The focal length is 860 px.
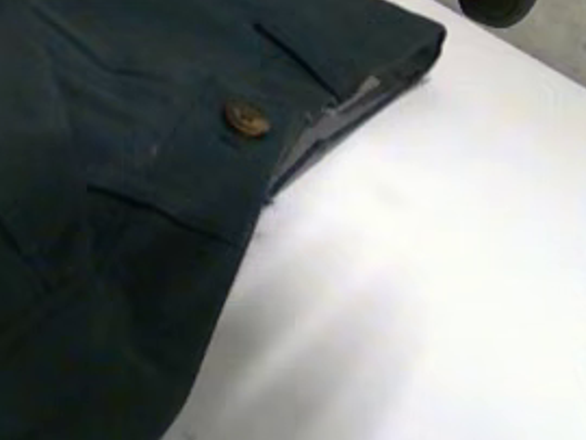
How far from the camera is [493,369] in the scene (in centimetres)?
29.2

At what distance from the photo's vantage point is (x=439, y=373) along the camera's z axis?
27.7 cm

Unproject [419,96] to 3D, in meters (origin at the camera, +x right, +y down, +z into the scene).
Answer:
(0.066, -0.066, 0.472)

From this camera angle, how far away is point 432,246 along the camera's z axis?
340mm

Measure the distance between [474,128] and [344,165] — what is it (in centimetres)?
13.1

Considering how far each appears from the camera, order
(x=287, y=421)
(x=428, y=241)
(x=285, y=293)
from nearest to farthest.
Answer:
(x=287, y=421) → (x=285, y=293) → (x=428, y=241)

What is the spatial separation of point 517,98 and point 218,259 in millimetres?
356

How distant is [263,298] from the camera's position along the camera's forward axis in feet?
0.871

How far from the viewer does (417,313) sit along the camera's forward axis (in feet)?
0.979

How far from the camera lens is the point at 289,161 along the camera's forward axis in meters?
0.328

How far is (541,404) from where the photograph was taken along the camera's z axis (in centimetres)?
28.9

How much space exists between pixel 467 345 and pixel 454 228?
0.246 ft

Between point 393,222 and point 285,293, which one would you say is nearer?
point 285,293

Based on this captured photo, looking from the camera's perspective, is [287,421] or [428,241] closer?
[287,421]

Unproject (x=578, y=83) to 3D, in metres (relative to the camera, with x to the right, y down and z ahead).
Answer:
(0.203, -0.099, 0.654)

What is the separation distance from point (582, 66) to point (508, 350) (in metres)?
0.401

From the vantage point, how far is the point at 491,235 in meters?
0.372
